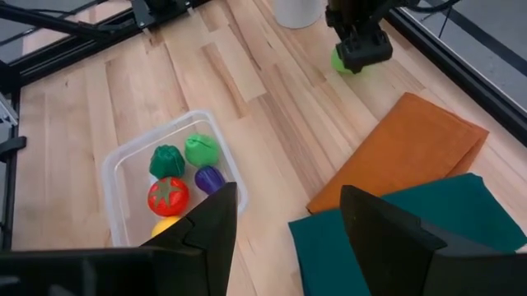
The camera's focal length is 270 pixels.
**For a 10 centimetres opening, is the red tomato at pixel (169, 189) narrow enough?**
yes

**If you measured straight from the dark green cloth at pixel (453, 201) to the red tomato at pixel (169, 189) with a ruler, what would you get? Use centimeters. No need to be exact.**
35 centimetres

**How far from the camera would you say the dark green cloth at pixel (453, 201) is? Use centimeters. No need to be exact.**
31 centimetres

